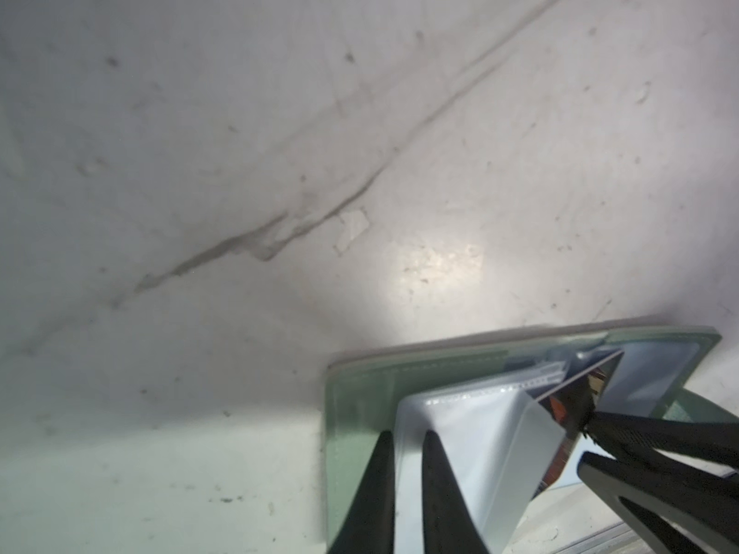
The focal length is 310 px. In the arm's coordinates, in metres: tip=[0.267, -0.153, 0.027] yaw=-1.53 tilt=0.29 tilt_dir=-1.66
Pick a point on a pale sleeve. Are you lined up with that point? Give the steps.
Pale sleeve: at (462, 432)
Spot straight below the gripper: (408, 423)
Gap right in the image ≈ 0.020 m
Gap up in the image ≈ -0.013 m
Image right, in the arm's axes = (cos(yaw), sin(yaw)) = (cos(-1.53), sin(-1.53)) = (0.041, -0.999)
Image up, in the arm's axes = (-sin(yaw), cos(yaw)) = (0.999, 0.041)
Move = gap right * image right + gap up * image up = 0.020 * (0.041, -0.999) + (-0.013) * (0.999, 0.041) = (-0.012, -0.021) m
New position = tip + move = (0.267, -0.153) + (-0.012, -0.021) = (0.255, -0.174) m
Distance to move = sqrt((-0.012)^2 + (-0.021)^2) = 0.024 m
Lined up (within 0.02 m)? 0.024 >= 0.02, so no
